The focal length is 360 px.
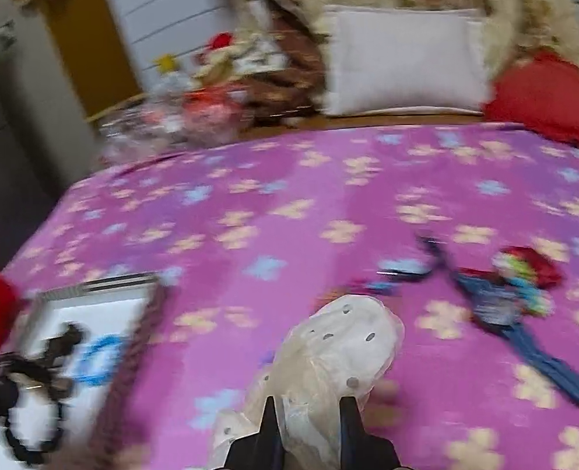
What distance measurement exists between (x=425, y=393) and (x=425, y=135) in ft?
1.56

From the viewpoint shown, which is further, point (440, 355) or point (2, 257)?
point (2, 257)

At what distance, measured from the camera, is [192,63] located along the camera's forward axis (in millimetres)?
1132

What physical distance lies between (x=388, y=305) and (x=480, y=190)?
0.23m

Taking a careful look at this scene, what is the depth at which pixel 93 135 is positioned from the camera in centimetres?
138.9

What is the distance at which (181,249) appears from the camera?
0.47m

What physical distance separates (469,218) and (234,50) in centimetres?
85.9

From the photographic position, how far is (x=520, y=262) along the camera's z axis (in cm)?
27.5

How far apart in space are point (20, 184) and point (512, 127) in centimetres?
163.1

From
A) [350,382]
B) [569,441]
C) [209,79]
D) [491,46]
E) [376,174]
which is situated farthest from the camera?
[209,79]

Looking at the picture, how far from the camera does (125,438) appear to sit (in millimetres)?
251

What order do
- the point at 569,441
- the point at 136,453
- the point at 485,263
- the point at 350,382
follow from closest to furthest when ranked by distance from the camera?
the point at 350,382
the point at 569,441
the point at 136,453
the point at 485,263

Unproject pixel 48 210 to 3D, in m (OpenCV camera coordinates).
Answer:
(-1.058, -0.171, 1.340)

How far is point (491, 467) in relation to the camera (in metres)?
0.17

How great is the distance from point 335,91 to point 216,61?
1.262 feet

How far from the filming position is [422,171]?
0.48 m

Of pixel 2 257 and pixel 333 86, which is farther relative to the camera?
pixel 2 257

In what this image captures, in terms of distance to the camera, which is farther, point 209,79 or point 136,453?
point 209,79

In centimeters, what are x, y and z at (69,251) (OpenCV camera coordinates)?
(-41.4, 1.0, 59.0)

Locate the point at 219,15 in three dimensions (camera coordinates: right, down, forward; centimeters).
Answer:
(-23.0, -74.5, 101.8)

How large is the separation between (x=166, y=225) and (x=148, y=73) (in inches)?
36.99

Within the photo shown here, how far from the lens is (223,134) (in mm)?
871

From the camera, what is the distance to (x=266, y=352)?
294mm
